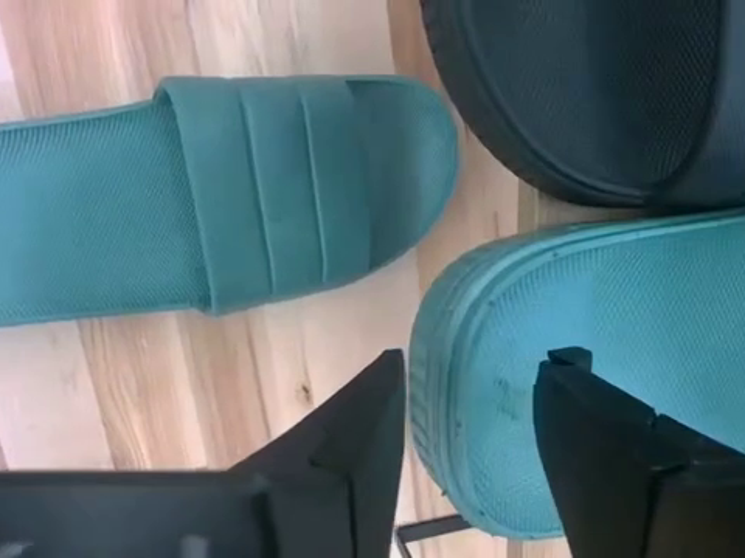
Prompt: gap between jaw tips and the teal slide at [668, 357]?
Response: 6.3 cm

